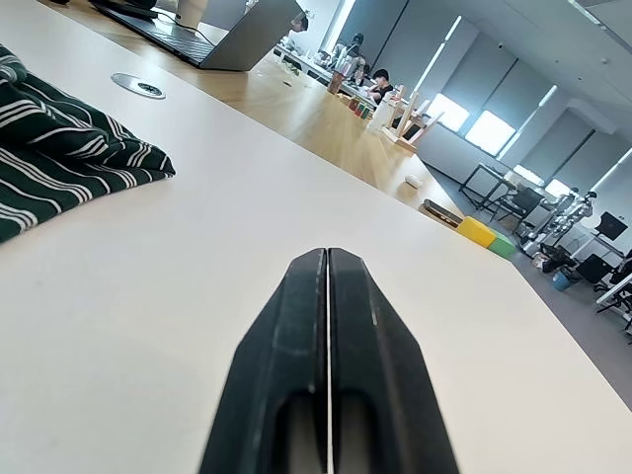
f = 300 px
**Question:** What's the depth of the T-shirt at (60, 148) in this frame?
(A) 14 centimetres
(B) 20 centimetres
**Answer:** (B)

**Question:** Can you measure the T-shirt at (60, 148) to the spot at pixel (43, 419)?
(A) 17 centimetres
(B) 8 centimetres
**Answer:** (A)

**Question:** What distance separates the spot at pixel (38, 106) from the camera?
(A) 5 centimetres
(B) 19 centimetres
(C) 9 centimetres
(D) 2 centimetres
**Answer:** (B)

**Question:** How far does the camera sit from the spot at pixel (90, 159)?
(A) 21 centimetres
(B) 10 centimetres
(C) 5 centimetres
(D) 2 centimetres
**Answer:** (A)

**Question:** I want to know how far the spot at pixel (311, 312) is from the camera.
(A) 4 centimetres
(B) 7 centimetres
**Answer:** (B)

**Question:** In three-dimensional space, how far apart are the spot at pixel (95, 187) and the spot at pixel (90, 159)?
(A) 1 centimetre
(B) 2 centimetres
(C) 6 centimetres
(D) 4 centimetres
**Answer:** (B)

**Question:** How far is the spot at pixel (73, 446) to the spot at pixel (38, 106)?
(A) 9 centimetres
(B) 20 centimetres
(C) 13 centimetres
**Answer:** (B)

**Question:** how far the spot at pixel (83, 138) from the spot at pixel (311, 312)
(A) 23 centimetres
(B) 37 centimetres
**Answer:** (A)

